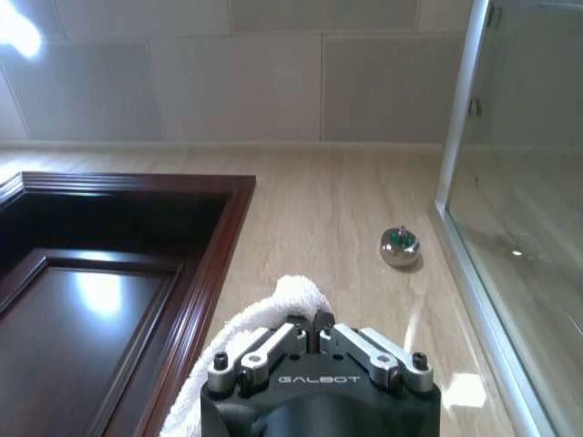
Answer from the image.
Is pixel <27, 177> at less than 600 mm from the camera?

No

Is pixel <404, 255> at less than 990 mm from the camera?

Yes

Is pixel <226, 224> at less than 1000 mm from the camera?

Yes

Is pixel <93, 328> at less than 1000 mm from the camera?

Yes

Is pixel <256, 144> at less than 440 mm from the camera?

No

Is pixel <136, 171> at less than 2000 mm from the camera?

Yes

